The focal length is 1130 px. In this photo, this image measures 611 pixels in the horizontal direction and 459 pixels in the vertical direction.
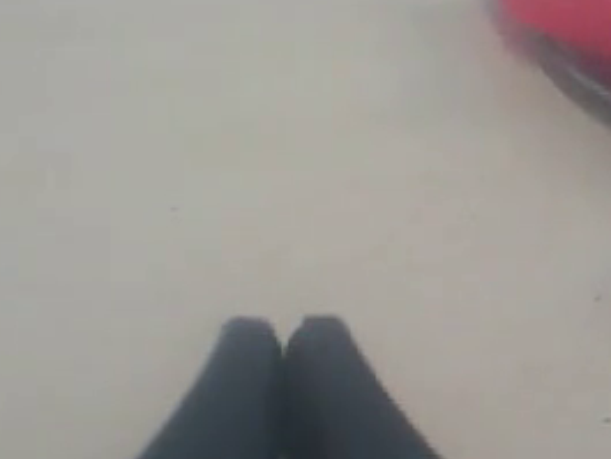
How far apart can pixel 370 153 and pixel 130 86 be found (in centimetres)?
11.4

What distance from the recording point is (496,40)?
51.8 cm

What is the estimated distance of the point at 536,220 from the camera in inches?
16.35

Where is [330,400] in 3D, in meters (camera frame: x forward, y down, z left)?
(0.098, 0.014, -0.002)

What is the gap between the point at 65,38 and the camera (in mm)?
524

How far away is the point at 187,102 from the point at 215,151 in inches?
1.49

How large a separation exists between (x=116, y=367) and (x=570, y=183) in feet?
0.607

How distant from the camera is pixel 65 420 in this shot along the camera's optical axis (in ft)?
1.135

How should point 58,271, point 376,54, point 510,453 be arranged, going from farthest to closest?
point 376,54 → point 58,271 → point 510,453

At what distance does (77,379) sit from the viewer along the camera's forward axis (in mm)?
359

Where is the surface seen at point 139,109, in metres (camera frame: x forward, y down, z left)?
(0.477, -0.051, 0.070)

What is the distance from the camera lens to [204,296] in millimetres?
387

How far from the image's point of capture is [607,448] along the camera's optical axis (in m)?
0.336

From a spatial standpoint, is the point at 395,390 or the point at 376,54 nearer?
the point at 395,390

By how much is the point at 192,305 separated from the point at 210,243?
0.032 metres

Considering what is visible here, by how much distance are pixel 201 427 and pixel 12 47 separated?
0.455 meters

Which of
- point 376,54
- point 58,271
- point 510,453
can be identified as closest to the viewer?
point 510,453

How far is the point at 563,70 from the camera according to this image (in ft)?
1.607

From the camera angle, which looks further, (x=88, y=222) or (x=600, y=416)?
(x=88, y=222)

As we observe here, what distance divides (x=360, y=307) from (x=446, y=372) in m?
0.039

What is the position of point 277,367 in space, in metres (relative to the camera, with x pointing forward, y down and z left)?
(0.108, 0.013, 0.003)

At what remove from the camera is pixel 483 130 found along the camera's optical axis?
1.514 feet

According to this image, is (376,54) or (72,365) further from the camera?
(376,54)
